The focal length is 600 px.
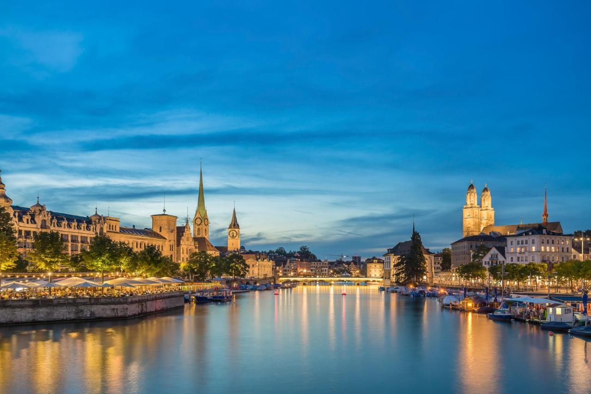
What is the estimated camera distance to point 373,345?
60.0m

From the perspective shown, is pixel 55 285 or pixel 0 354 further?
pixel 55 285

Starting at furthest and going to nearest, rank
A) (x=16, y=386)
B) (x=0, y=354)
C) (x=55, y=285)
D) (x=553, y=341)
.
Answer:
(x=55, y=285) > (x=553, y=341) > (x=0, y=354) > (x=16, y=386)

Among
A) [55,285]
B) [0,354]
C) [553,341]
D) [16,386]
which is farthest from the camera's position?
[55,285]

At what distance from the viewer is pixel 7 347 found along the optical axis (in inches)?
2036

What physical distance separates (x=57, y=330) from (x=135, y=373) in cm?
2412

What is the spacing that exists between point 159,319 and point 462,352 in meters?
40.8

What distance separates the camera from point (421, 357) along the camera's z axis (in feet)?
174

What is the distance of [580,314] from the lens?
69.2m

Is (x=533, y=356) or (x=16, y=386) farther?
(x=533, y=356)

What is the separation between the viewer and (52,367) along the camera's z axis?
4441 cm

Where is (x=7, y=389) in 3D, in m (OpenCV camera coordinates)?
(-18.10, 12.09, 37.81)

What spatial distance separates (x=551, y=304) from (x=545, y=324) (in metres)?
6.30

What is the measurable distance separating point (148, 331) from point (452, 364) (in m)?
32.6

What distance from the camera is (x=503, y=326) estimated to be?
74.1 meters

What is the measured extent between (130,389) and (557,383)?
2911cm

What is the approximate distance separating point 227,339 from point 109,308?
18196 millimetres

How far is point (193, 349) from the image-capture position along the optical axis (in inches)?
2175

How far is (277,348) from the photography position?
58375mm

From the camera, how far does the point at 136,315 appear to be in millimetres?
77750

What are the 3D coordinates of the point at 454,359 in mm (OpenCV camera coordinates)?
(13738, 13998, 52031)

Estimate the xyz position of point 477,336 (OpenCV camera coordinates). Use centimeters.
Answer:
(1991, 1523, 6600)
